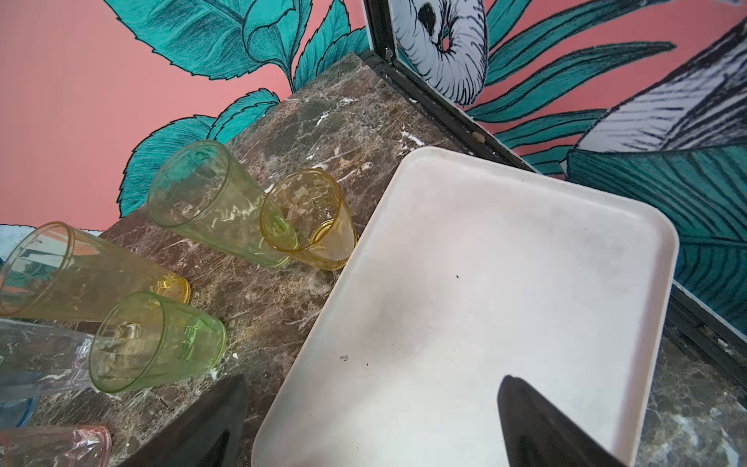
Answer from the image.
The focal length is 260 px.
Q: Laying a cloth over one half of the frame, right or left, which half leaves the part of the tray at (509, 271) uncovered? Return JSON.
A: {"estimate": "left"}
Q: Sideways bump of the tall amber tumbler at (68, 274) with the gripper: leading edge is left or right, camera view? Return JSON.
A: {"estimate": "left"}
